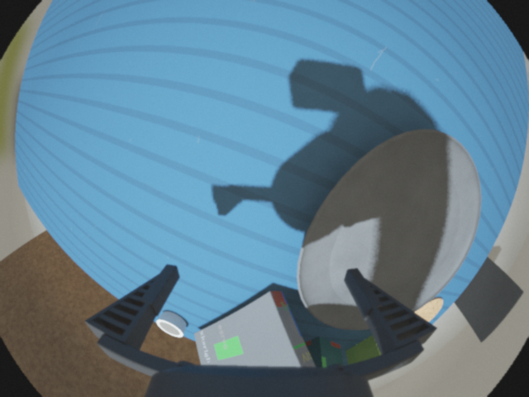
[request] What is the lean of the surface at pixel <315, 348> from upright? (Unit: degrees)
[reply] 0
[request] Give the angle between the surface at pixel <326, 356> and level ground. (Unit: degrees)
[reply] 90
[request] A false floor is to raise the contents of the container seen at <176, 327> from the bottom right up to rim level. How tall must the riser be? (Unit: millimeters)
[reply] 14
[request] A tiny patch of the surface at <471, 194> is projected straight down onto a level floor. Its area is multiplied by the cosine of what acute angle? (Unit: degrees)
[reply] 23
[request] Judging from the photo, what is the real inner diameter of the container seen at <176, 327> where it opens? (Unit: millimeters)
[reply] 33
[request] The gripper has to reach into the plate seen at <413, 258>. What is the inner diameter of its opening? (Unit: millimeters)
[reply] 215
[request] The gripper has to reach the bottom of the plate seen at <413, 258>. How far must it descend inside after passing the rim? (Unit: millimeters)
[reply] 12
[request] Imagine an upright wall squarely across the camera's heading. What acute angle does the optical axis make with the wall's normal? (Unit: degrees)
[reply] 71
